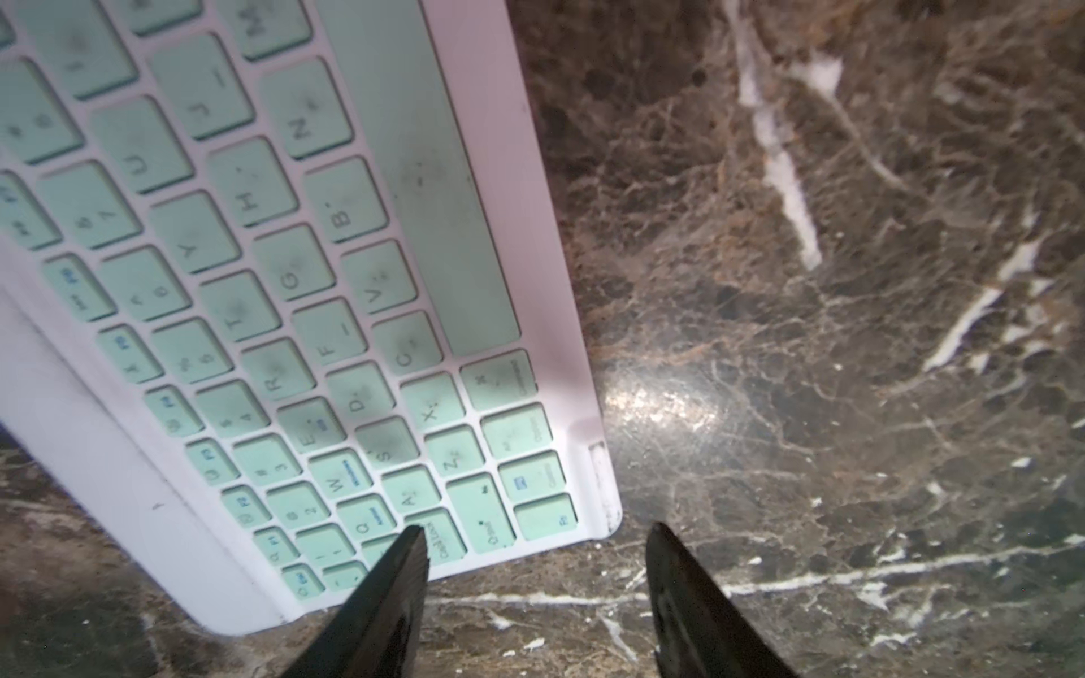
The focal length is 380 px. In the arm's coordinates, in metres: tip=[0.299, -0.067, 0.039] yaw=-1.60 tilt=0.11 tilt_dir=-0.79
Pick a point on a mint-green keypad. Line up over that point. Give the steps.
Mint-green keypad: at (341, 189)
Spot straight below the gripper: (528, 469)
Error right in the picture ≈ -0.041 m
Error up in the picture ≈ 0.078 m
Picture right, in the arm's axes = (cos(yaw), sin(yaw)) = (cos(-1.60), sin(-1.60)) = (-0.029, -1.000)
Picture up, in the arm's axes = (-sin(yaw), cos(yaw)) = (1.000, -0.029)
Move = error right × picture right + error up × picture up = -0.041 × (-0.029, -1.000) + 0.078 × (1.000, -0.029) = (0.079, 0.039) m
New position = tip + move = (0.299, -0.067) + (0.079, 0.039) = (0.378, -0.028) m
Length of the move = √(0.079² + 0.039²) = 0.088 m
Lined up already (within 0.02 m)? 0.088 ≥ 0.02, so no
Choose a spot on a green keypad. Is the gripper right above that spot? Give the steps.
Green keypad: at (472, 492)
Spot straight below the gripper: (528, 469)
Error right in the picture ≈ -0.018 m
Error up in the picture ≈ -0.009 m
Picture right, in the arm's axes = (cos(yaw), sin(yaw)) = (cos(-1.60), sin(-1.60)) = (-0.029, -1.000)
Picture up, in the arm's axes = (-sin(yaw), cos(yaw)) = (1.000, -0.029)
Move = error right × picture right + error up × picture up = -0.018 × (-0.029, -1.000) + (-0.009) × (1.000, -0.029) = (-0.008, 0.018) m
New position = tip + move = (0.299, -0.067) + (-0.008, 0.018) = (0.291, -0.049) m
Length of the move = √((-0.008)² + 0.018²) = 0.01970 m
Lined up (within 0.02 m)? 0.01970 < 0.02, so yes
